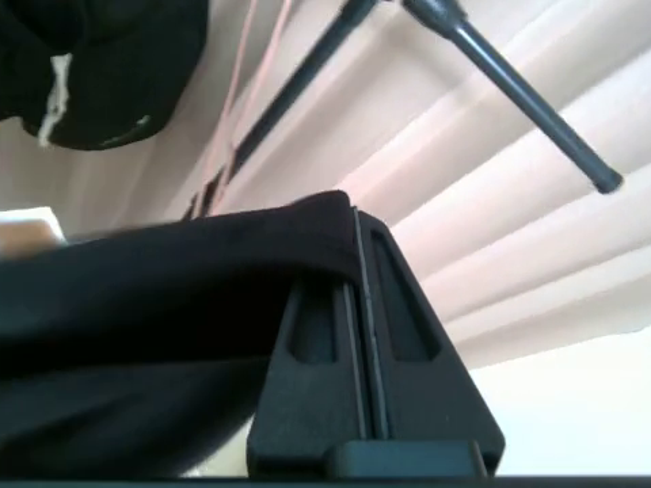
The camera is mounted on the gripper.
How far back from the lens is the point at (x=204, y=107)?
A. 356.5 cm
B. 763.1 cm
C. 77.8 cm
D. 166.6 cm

C

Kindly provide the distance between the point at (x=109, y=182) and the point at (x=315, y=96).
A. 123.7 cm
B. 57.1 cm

B

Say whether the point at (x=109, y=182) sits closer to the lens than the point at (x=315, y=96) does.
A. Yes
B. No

B

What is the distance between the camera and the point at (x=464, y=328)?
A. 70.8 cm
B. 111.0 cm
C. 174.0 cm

B

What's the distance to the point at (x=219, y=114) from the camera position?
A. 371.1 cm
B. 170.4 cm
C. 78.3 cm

C

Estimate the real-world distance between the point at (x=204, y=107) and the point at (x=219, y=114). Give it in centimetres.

2.9 cm

